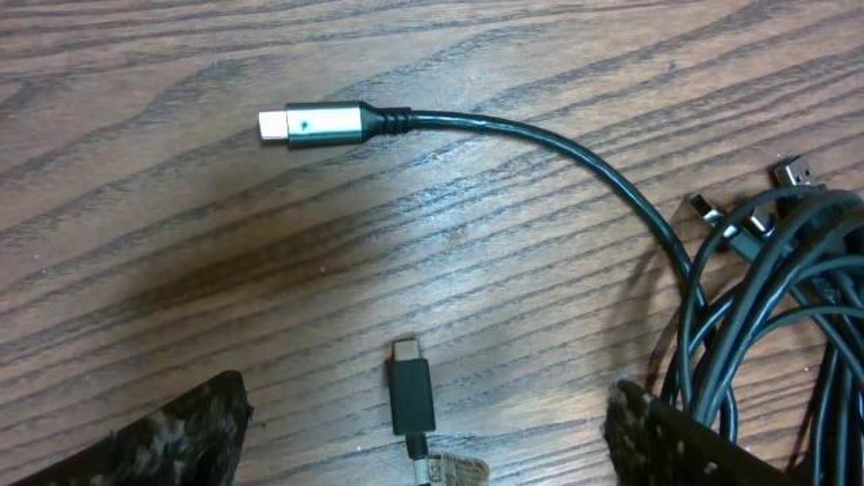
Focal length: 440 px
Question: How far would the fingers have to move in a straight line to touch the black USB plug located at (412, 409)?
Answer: About 38 mm from the black USB plug located at (412, 409).

